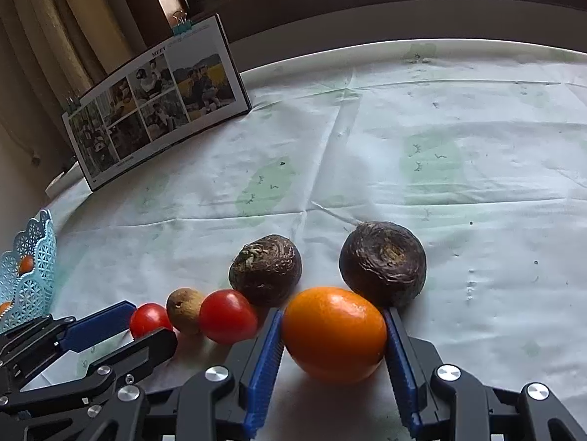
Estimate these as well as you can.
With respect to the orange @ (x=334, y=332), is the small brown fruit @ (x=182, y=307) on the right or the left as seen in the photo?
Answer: left
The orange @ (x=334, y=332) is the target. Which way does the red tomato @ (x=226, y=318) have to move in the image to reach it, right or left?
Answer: right
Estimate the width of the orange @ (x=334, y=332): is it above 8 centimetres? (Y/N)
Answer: N
